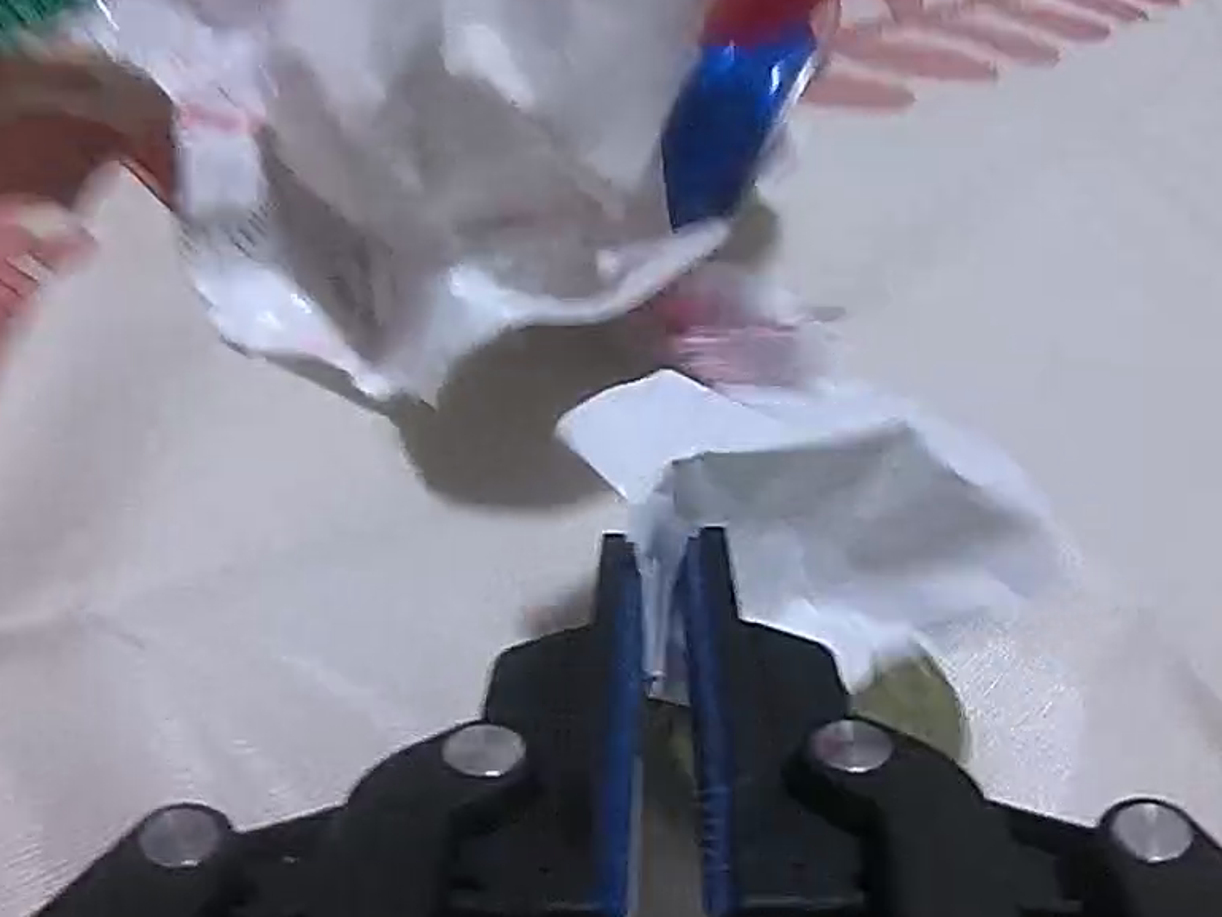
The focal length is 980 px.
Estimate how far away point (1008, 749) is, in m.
0.14
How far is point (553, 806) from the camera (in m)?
0.08
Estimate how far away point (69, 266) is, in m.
0.14
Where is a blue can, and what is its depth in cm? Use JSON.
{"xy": [746, 89], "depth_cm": 15.3}
